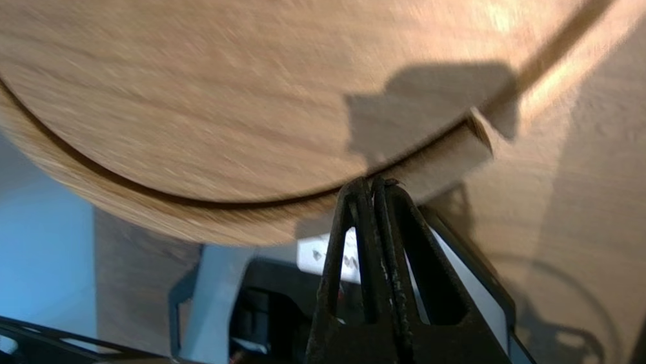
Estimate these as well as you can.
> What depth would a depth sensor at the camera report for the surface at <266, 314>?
It's roughly 0.59 meters from the lens.
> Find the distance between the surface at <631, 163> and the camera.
Somewhere near 0.64 meters.
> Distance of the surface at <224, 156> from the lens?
Roughly 0.21 meters from the viewpoint.
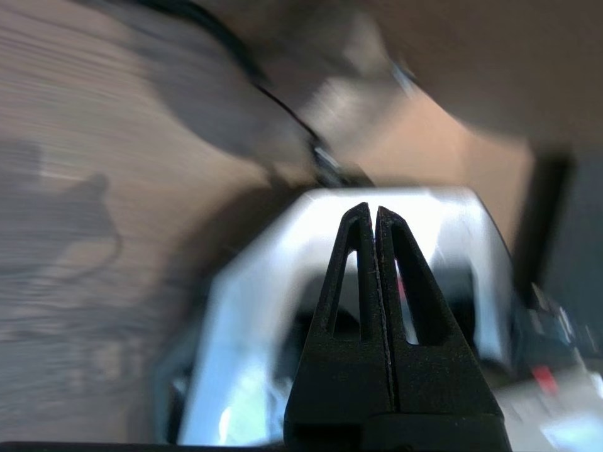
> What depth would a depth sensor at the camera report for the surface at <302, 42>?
It's roughly 0.68 meters from the lens.
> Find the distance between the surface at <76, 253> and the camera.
Somewhere near 0.68 meters.
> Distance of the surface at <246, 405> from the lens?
Roughly 0.49 meters from the viewpoint.
